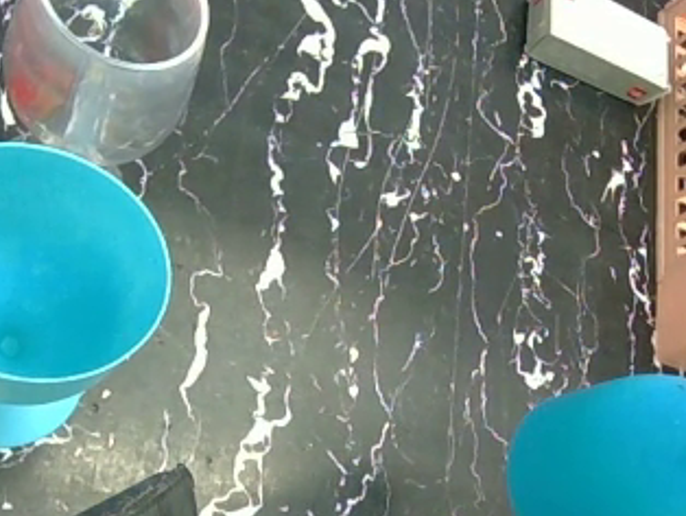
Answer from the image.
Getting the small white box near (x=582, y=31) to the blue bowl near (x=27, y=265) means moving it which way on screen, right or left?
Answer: left
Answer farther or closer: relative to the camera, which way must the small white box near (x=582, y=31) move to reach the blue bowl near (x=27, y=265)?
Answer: closer
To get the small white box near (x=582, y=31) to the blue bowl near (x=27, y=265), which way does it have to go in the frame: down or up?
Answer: down
